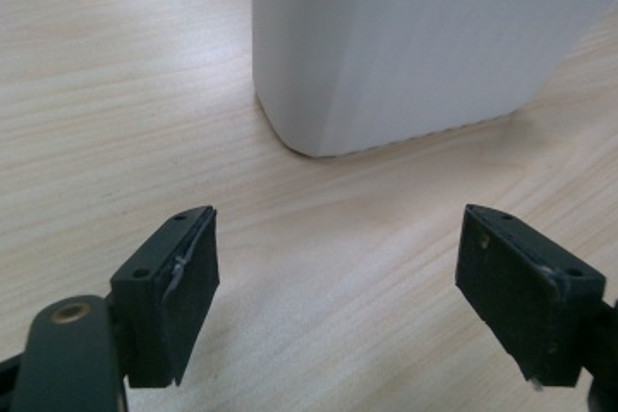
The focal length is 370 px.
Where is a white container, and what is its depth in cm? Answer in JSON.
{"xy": [381, 72], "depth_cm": 13.1}
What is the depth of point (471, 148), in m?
0.19
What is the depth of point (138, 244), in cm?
13.8
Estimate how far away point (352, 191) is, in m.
0.16
